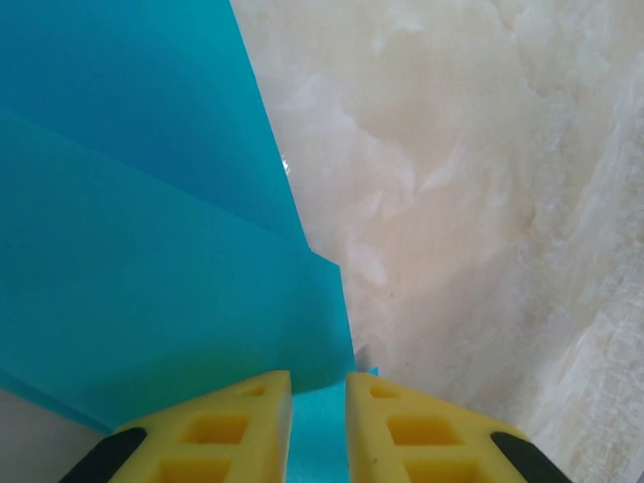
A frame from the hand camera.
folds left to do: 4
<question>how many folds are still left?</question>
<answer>4 folds</answer>
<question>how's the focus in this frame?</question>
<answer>It's a bit soft overall, but the main edges are still easy to make out.</answer>
<question>Which has the larger distance to the camera, point (x=299, y=242) or point (x=69, y=57)? Answer in a sentence.</question>
<answer>Between point (x=299, y=242) and point (x=69, y=57), the object deeper in the scene is point (x=299, y=242).</answer>
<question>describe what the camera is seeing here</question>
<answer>Yellow gripper fingers with square cutouts are at the bottom, in front of folded blue sheets lying beside a pale, cream-coloured mottled surface.</answer>
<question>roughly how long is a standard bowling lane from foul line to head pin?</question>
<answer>It's 60 feet, or about 18.3 metres.</answer>
<question>For this photo, is point (x=354, y=149) or the paper at pixel (x=151, y=252) closer to the camera? Answer in a sentence.</question>
<answer>Looking at point (x=354, y=149) and the paper at pixel (x=151, y=252), what sits nearer the lens is the paper at pixel (x=151, y=252).</answer>
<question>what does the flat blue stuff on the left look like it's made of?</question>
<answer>Paper or thin card</answer>
